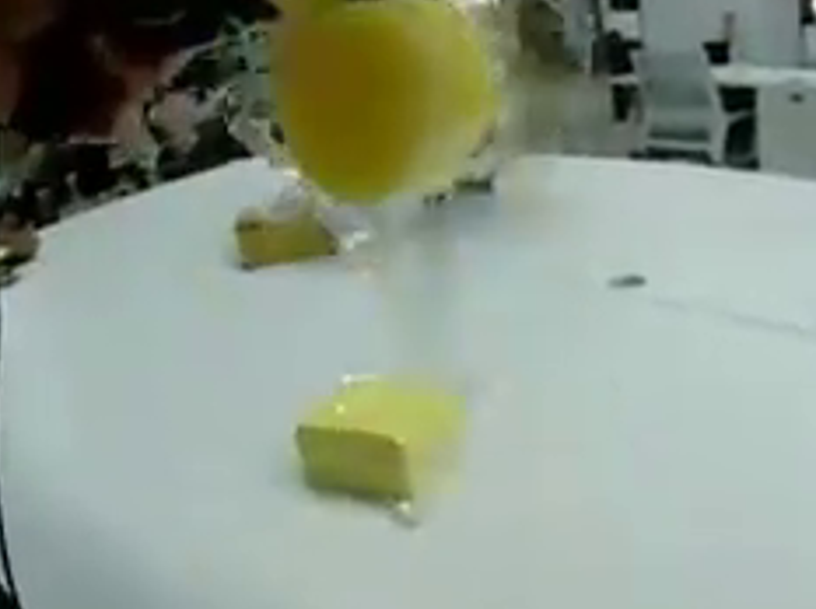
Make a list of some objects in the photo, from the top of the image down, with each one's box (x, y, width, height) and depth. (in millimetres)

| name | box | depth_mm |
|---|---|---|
| white office chair | [634, 49, 94, 115] | 3272 |
| yellow wrapped block | [235, 210, 105, 60] | 896 |
| yellow wrapped block | [298, 378, 168, 126] | 423 |

